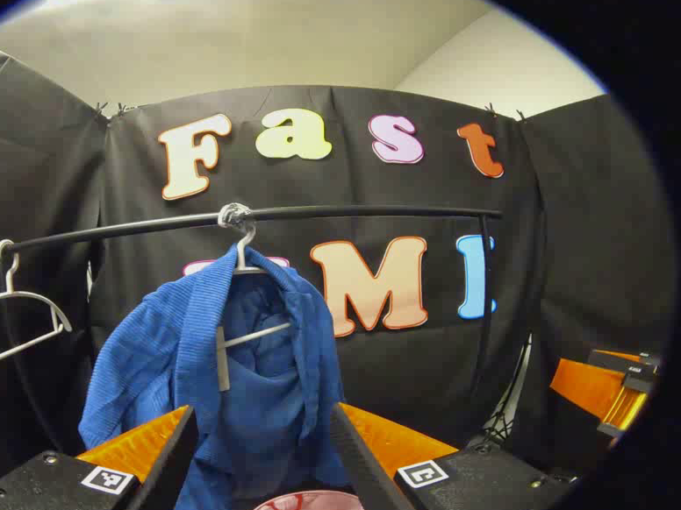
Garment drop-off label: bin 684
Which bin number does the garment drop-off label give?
The label gives bin 684.
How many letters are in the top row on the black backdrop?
Four letters
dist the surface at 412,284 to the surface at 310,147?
53.7 centimeters
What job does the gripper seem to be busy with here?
Handling hanging clothes
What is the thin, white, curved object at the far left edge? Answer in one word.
Hanger
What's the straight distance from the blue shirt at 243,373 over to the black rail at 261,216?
22.1 centimeters
